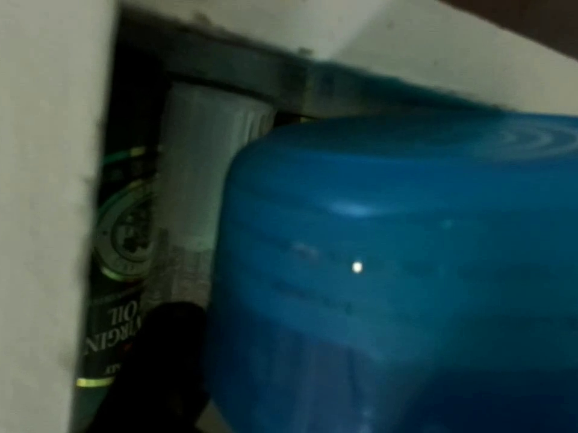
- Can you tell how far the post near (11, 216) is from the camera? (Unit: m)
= 0.061
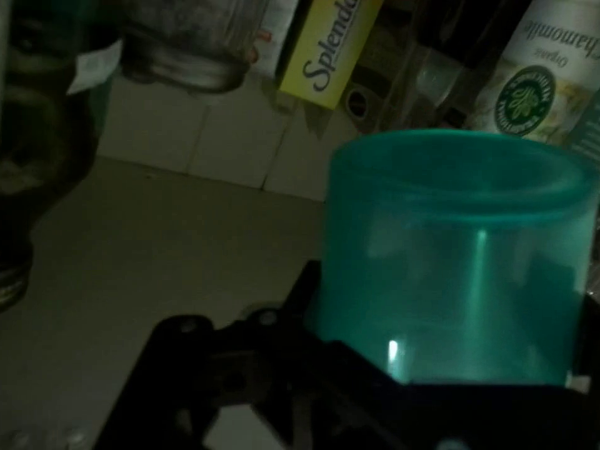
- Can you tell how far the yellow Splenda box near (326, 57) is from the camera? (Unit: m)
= 0.326
